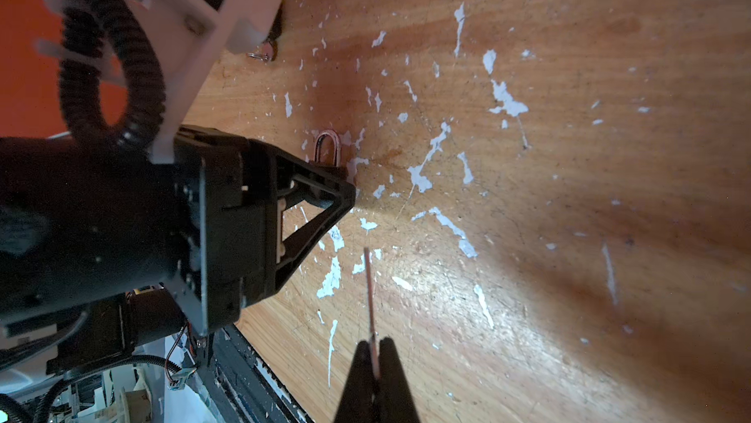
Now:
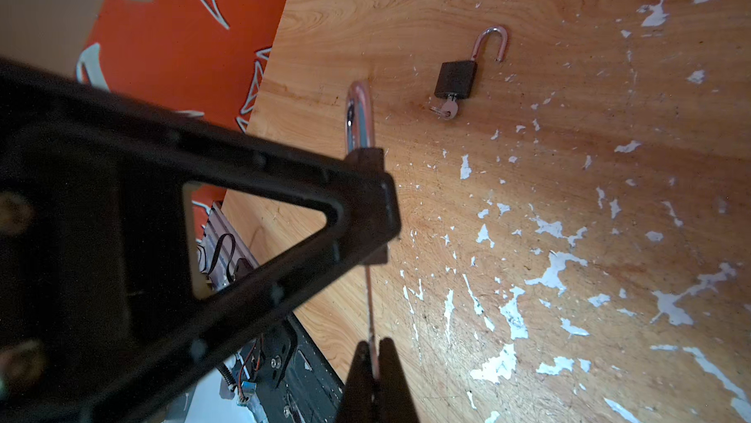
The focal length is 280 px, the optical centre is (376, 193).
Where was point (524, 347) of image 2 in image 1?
[343, 255]
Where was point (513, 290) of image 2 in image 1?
hidden
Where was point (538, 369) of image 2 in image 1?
[353, 271]
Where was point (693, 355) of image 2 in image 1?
[434, 214]
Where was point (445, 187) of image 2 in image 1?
[279, 130]
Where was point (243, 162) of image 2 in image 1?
moved
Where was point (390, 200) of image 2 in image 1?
moved
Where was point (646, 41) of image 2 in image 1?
out of view
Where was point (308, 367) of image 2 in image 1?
[227, 337]
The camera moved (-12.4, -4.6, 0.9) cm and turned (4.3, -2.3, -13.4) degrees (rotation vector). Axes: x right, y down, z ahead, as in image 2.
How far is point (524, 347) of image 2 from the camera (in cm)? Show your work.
In image 1: (343, 255)
Lens distortion: small, but non-square pixels can throw off triangulation
Estimated depth ~ 18.6 cm
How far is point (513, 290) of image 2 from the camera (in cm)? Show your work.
In image 1: hidden, so can't triangulate
Estimated depth ~ 19.6 cm
